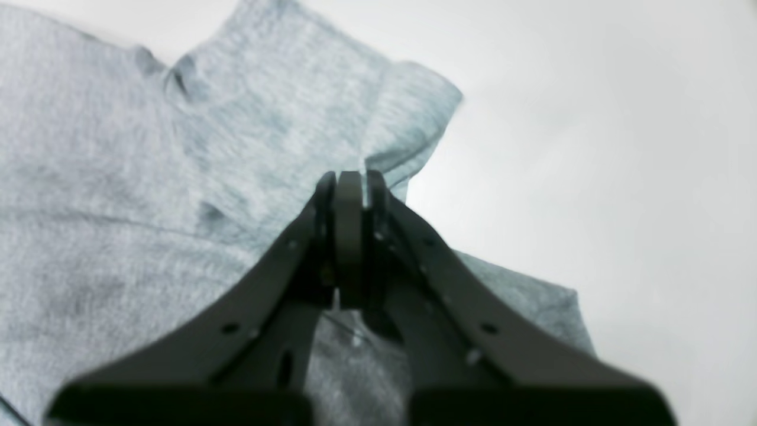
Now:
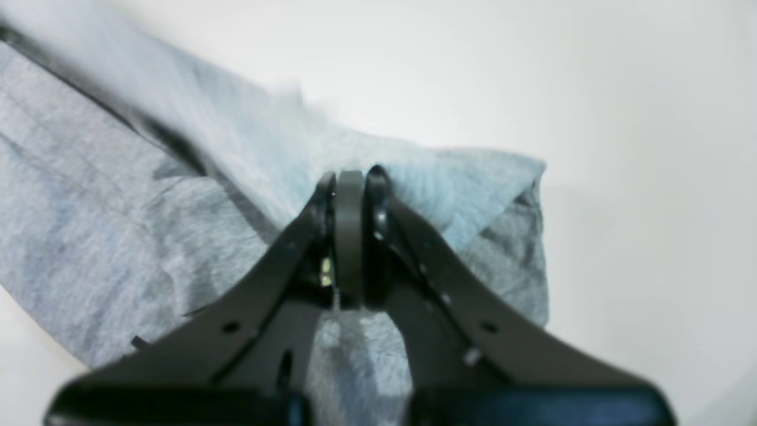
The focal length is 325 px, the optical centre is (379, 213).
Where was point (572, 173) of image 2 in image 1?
hidden
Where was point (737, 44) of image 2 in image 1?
out of view
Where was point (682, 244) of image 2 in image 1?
out of view
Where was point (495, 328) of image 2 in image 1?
on the gripper
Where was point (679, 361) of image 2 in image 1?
out of view
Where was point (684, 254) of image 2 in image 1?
out of view
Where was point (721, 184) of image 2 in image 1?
out of view
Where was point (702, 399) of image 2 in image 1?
out of view
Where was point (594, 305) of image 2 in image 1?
out of view
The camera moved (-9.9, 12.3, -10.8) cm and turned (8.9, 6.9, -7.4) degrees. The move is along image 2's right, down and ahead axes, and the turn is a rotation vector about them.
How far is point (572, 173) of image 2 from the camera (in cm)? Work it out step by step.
Match in image 1: hidden, so can't triangulate
Depth ≈ 24.8 cm
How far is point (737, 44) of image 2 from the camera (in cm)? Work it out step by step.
Match in image 1: out of view, so can't triangulate
Depth ≈ 25.0 cm
